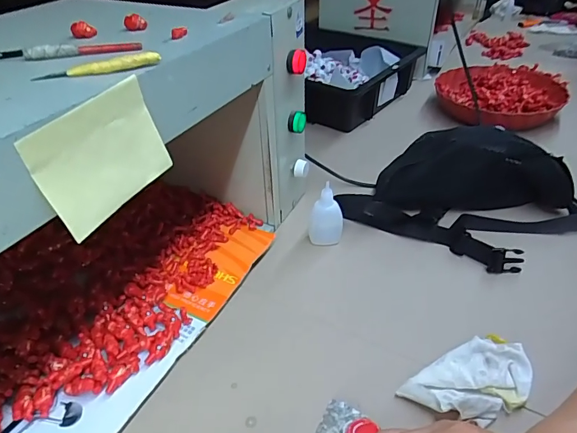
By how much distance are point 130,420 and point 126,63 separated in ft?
1.00

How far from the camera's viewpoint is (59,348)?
0.43 meters

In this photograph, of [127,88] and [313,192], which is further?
[313,192]

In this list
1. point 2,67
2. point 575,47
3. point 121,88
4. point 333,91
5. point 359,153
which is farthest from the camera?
point 575,47

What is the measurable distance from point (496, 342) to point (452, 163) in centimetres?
27.2

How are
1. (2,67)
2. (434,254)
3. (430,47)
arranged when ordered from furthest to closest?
(430,47) > (434,254) > (2,67)

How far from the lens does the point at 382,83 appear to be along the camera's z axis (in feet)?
3.04

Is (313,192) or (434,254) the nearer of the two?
(434,254)

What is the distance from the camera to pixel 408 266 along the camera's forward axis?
57.0 cm

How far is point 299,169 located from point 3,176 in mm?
416

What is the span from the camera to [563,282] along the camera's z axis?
21.39 inches

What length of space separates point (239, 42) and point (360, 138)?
533 millimetres

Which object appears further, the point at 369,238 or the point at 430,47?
the point at 430,47

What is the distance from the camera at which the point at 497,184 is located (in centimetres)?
61.8

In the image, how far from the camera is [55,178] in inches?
10.39

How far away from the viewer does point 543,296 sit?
1.751ft

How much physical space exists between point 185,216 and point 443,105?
2.145ft

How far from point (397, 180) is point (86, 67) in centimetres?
43.7

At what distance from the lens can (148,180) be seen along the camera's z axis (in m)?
0.33

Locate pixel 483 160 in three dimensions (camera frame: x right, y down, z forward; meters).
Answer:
(0.275, -0.080, 0.603)

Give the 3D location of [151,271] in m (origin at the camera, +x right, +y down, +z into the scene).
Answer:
(-0.168, 0.068, 0.520)

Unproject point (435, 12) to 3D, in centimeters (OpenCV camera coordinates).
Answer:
(42.6, -59.1, 123.4)

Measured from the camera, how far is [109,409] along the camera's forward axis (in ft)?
1.28
